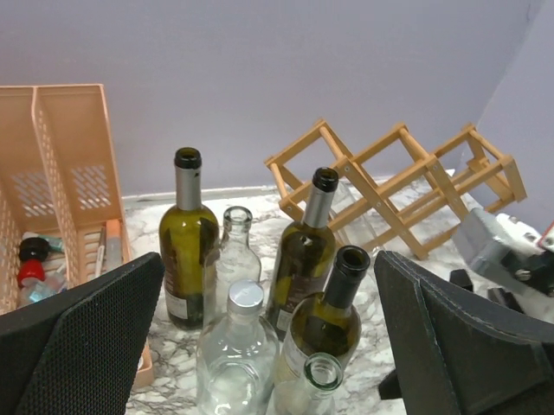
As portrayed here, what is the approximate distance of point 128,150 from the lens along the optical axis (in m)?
0.72

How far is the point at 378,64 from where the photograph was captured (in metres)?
0.75

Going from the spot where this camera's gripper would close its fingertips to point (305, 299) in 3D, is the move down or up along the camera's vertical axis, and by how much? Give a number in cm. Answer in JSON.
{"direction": "down", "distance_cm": 7.4}

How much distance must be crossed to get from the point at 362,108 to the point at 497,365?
2.617 feet

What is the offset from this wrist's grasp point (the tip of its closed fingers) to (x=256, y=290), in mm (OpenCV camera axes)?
(-16, 56, 199)

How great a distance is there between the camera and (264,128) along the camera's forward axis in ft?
2.53

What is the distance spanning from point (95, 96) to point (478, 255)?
532 mm

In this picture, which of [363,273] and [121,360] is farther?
[363,273]

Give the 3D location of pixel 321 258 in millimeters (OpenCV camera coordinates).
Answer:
(55, 62, 458)

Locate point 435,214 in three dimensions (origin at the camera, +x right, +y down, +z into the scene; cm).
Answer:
(37.0, 1.7, 85.9)

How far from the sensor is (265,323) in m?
0.40

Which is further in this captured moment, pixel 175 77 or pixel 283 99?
pixel 283 99

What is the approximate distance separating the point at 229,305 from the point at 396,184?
366mm

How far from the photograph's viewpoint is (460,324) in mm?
80

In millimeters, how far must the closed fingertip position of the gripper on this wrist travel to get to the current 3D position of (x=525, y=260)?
130

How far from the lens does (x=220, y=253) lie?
1.366ft

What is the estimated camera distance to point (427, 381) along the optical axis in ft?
0.33

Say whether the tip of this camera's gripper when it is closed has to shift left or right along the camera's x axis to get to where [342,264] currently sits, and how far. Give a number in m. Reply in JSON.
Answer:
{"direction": "right", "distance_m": 0.057}

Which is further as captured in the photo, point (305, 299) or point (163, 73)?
point (163, 73)

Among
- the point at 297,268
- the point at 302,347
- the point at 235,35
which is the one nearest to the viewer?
the point at 302,347

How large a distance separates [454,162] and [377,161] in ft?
0.84

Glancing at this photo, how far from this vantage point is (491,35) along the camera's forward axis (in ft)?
2.59

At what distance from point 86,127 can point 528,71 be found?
90.4cm

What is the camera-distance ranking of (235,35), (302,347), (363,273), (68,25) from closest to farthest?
(363,273) → (302,347) → (68,25) → (235,35)

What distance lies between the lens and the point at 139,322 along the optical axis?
12.5 centimetres

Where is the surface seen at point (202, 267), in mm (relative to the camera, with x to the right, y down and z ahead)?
(-95, 77, 478)

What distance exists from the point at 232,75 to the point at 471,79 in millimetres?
559
